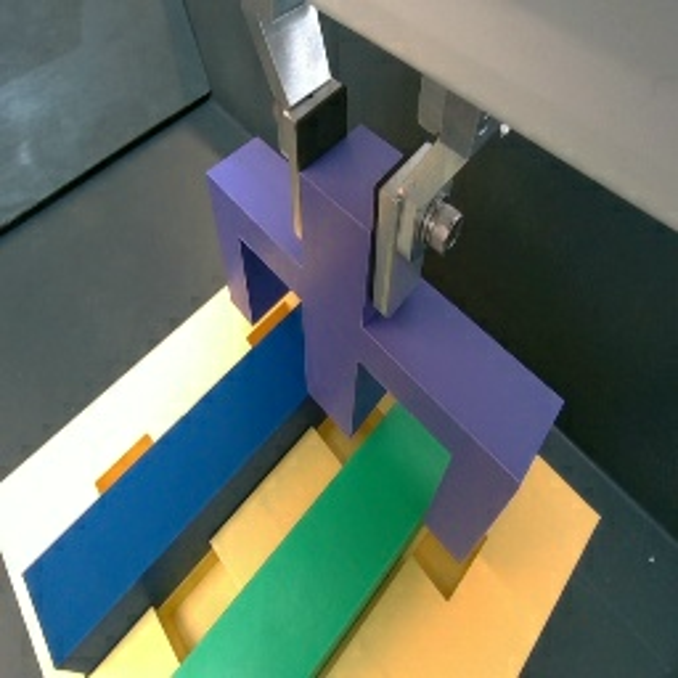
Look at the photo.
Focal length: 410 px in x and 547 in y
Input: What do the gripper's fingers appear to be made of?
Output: Mostly silver-coloured metal
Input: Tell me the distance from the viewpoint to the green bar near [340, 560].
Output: ~18 cm
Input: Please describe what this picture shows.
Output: A metal gripper holds a purple block with several projections above a yellowish slotted board, on which a blue bar and a green bar lie side by side.
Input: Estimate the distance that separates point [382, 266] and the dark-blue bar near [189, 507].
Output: ~13 cm
